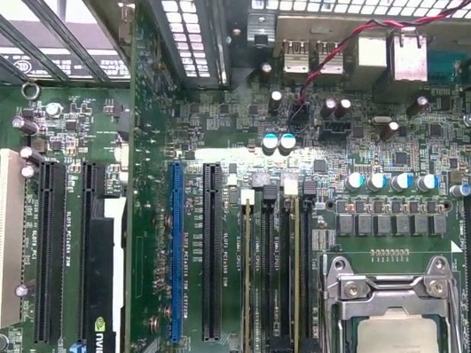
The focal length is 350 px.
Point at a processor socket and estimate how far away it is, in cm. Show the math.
Location: (395, 341)
Endpoints: (356, 348), (438, 349)
Apparent span = √((438 - 356)² + (349 - 348)²) = 82 px
Actual span ≈ 4.3 cm
Depth = focal length × actual span / apparent span = 350 × 4.3 / 82 = 18.4 cm
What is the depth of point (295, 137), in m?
0.193
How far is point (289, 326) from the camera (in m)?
0.180
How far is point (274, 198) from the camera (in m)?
0.170
